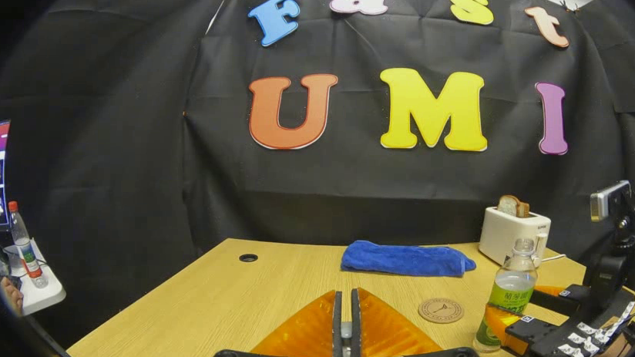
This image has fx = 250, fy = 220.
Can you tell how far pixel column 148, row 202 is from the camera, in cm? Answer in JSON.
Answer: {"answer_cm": 67.7}
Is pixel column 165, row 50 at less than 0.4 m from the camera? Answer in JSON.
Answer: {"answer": false}
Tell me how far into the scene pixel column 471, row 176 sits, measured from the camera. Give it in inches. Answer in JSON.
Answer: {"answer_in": 24.9}
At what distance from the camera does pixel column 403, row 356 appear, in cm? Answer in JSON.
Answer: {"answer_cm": 6.1}
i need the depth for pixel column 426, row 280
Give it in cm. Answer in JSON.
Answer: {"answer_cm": 48.0}
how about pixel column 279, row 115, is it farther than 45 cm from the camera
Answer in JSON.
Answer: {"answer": true}
